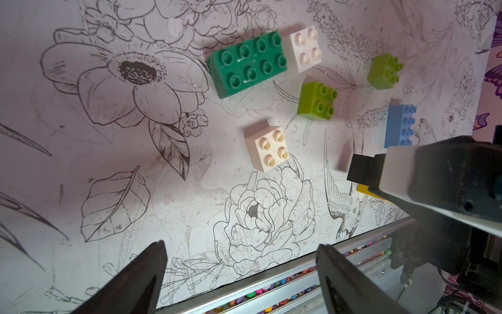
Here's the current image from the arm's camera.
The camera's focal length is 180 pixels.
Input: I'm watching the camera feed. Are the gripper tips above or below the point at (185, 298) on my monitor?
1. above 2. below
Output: 1
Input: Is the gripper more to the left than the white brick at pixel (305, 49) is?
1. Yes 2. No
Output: 1
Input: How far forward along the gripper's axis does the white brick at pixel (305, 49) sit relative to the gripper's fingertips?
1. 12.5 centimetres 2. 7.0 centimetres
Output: 1
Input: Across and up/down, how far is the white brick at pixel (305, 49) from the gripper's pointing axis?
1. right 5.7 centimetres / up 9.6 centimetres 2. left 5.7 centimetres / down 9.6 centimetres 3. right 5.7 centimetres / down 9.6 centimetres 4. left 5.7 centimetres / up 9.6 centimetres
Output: 1
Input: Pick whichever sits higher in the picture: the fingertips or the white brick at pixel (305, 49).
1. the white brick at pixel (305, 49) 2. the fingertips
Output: 1
